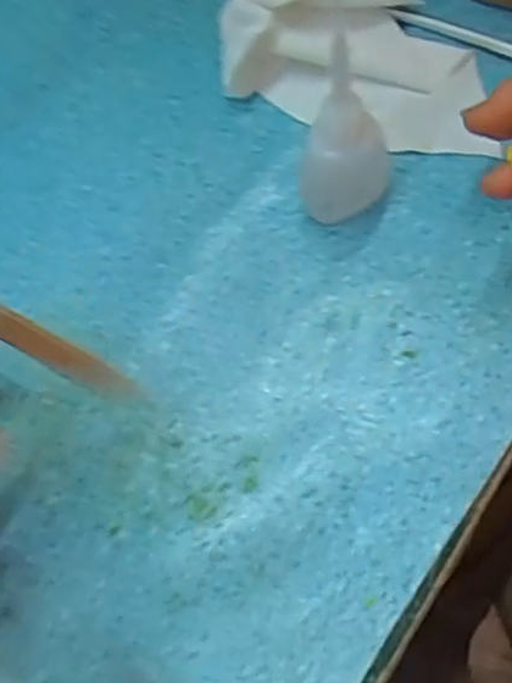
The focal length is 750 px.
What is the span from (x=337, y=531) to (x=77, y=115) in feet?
0.668

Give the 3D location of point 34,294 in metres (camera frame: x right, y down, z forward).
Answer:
(-0.087, -0.019, 0.300)

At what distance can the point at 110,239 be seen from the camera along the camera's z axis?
0.302 meters

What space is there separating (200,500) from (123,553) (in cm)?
3.1

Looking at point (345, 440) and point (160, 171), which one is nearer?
point (345, 440)

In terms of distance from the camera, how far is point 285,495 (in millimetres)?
265

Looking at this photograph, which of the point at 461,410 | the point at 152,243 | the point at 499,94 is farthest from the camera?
the point at 152,243

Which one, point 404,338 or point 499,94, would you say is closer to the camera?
point 499,94

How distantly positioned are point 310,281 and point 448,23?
0.433 feet

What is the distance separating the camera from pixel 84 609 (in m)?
0.262

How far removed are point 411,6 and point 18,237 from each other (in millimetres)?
192

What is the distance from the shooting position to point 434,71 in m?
0.304

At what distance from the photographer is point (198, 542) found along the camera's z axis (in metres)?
0.264

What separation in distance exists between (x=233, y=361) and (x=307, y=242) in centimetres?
5.6

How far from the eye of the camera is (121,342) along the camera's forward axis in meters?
0.289

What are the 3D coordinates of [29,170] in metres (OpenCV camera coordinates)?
(-0.095, -0.073, 0.315)

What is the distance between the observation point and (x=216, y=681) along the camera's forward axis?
0.827 ft

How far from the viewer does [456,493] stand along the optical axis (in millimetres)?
258

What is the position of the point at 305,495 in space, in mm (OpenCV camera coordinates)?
(17, 53, 263)

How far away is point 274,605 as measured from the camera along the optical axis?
0.256 metres

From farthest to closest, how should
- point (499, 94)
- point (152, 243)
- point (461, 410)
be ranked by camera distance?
point (152, 243)
point (461, 410)
point (499, 94)

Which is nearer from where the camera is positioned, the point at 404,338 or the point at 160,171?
the point at 404,338

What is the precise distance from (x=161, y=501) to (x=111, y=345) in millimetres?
62
